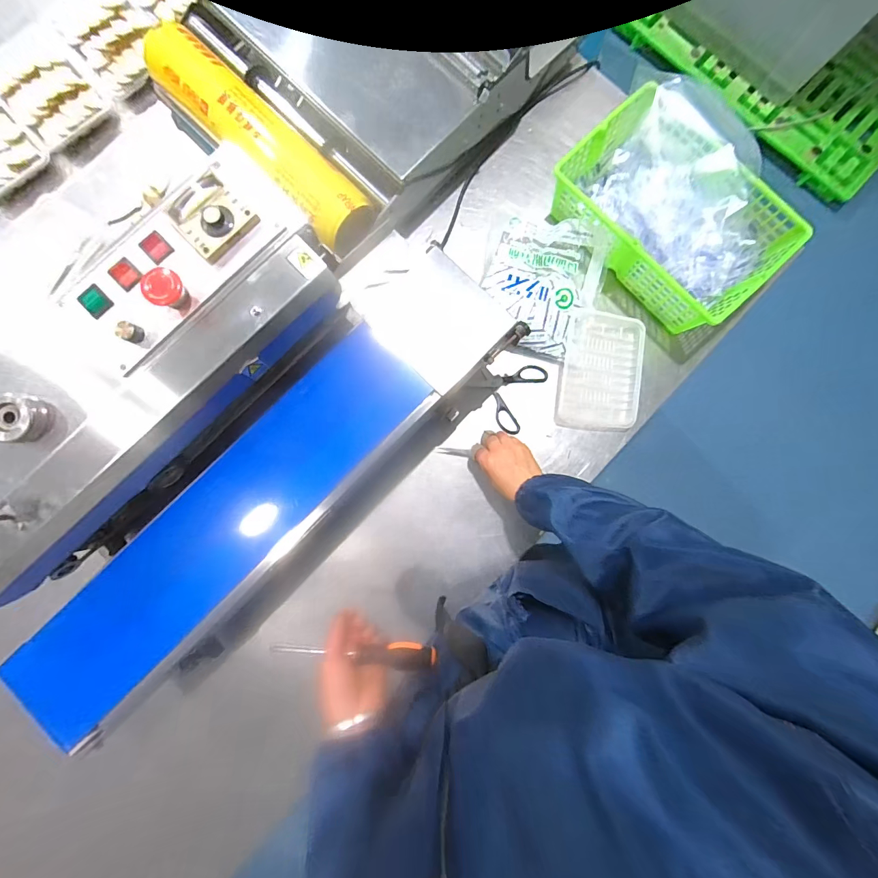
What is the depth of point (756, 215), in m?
0.578
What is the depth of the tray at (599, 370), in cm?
64.2
